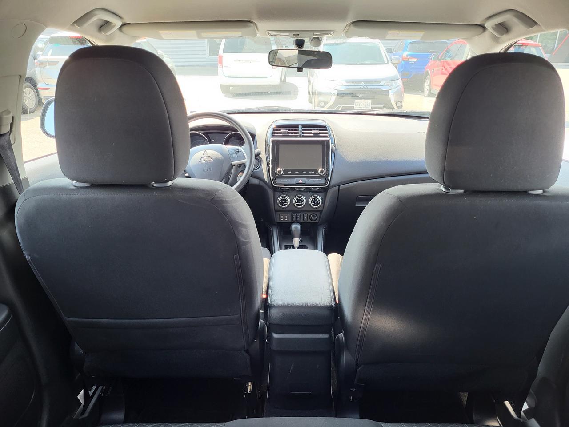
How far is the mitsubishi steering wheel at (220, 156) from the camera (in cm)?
169.9
